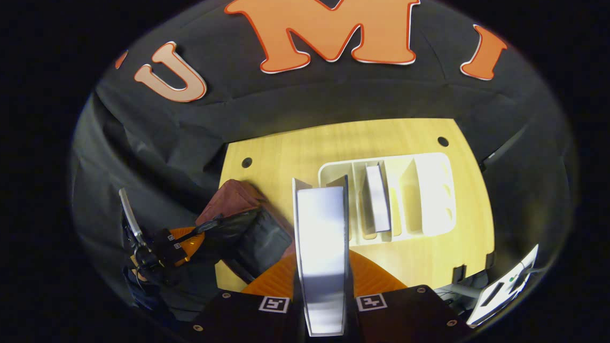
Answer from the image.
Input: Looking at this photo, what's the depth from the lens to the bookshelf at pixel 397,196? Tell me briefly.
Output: Around 50.6 cm.
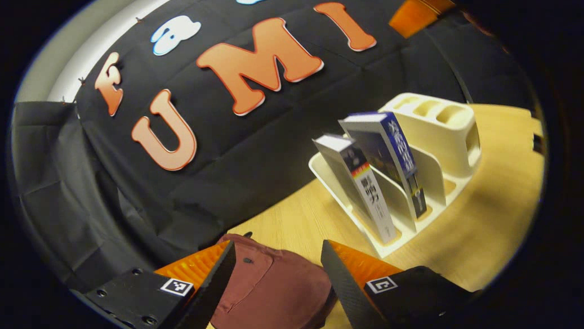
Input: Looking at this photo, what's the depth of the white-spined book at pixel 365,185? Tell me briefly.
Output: Around 25.3 cm.
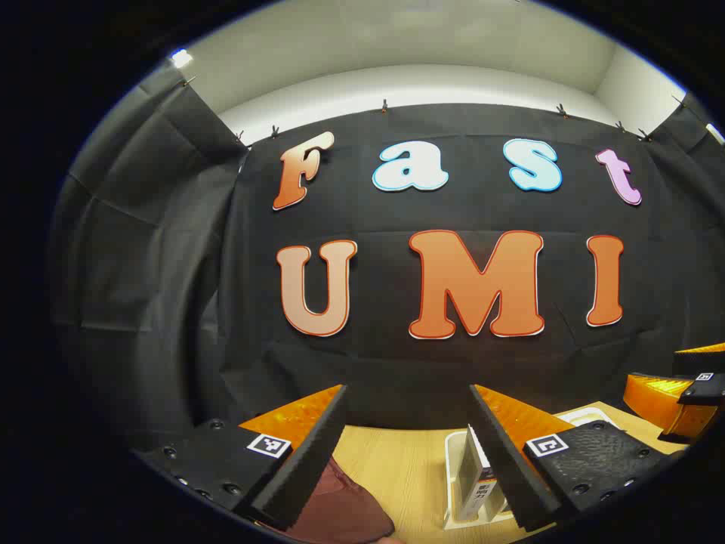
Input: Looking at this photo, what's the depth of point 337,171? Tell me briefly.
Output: Around 76.0 cm.
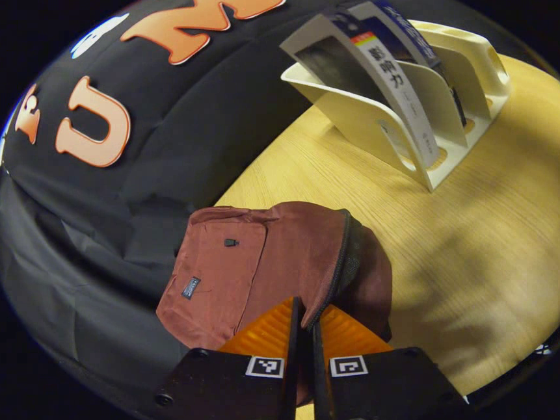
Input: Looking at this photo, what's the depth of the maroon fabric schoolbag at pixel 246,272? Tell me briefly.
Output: Around 27.4 cm.
